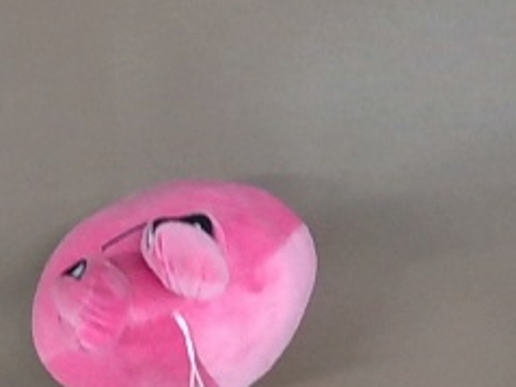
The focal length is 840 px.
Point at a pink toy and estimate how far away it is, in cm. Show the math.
Location: (173, 295)
Endpoints: (35, 297), (307, 297)
Size in pixels = 307 - 35 = 272 px
Real size ~ 16.8 cm
Depth = focal length * real size / size in pixels = 840 * 16.8 / 272 = 51.9 cm
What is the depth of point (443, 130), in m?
0.621
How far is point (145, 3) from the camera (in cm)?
62.1
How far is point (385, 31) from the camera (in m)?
0.619
